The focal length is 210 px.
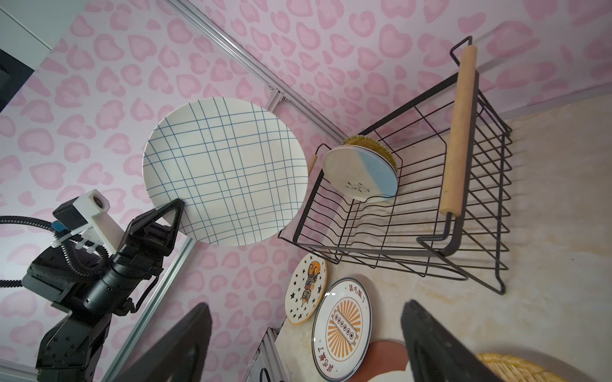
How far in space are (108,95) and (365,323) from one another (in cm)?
88.5

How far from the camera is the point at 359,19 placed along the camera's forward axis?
0.45 meters

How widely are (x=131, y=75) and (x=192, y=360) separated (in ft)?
2.71

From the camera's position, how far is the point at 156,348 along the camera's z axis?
69 mm

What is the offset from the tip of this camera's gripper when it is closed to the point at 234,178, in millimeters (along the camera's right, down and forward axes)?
(-115, -71, 259)

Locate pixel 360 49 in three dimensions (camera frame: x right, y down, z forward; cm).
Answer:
(13.2, -31.5, 50.5)

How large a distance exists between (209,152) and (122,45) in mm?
605

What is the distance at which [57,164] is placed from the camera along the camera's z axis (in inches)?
23.10

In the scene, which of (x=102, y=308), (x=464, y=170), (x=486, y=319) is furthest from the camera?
(x=102, y=308)

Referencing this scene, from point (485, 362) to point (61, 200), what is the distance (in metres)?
0.97

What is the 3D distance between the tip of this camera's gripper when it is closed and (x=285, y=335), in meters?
0.70

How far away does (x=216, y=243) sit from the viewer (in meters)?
0.39

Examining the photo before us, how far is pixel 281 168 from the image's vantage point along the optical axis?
36.5cm

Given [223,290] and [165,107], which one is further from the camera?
[223,290]

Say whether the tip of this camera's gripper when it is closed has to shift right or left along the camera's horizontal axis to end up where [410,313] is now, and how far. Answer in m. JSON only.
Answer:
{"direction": "right", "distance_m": 0.042}

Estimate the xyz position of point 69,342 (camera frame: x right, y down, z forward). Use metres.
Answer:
(-0.341, 0.204, 0.309)

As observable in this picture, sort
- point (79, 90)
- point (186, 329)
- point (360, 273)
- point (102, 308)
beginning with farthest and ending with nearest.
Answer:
point (79, 90) → point (360, 273) → point (102, 308) → point (186, 329)

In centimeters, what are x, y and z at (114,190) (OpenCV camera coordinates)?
(-56.1, -0.4, 63.2)

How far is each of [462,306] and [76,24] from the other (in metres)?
1.10

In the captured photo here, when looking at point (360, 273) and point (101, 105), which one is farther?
point (101, 105)

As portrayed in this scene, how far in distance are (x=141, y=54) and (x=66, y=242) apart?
593mm

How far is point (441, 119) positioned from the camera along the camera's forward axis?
55.0cm

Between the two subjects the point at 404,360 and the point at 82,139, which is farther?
the point at 82,139

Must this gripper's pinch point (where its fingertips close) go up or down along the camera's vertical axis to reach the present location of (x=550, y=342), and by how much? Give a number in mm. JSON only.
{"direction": "down", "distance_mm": 109}

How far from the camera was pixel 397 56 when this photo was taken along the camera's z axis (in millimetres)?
471

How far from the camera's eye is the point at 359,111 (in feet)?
2.28

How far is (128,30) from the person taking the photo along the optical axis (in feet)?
2.08
